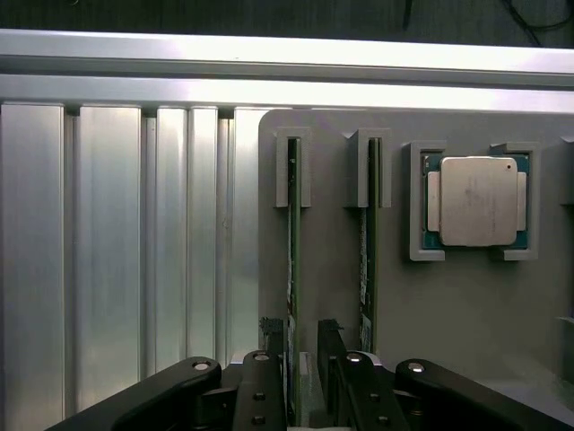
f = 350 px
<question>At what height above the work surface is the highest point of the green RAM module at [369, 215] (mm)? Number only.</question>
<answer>36</answer>
